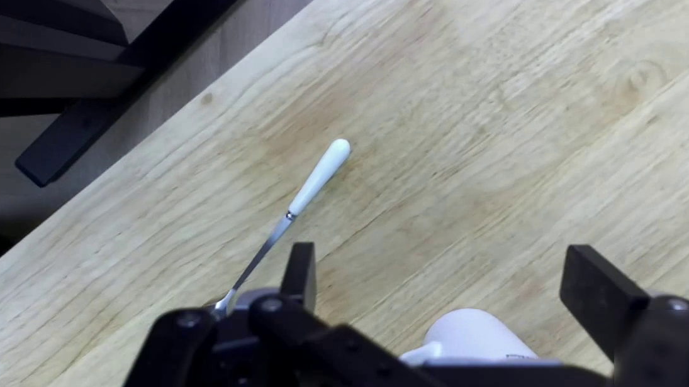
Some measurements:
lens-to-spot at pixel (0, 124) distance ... 97.1 centimetres
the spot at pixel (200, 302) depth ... 33.3 centimetres
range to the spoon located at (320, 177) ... 31.2 centimetres
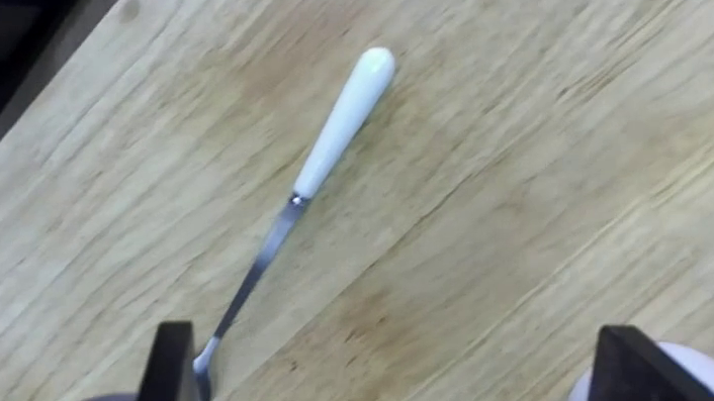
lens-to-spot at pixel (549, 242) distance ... 30.0 centimetres
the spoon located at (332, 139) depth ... 27.9 centimetres
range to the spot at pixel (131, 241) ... 29.1 centimetres
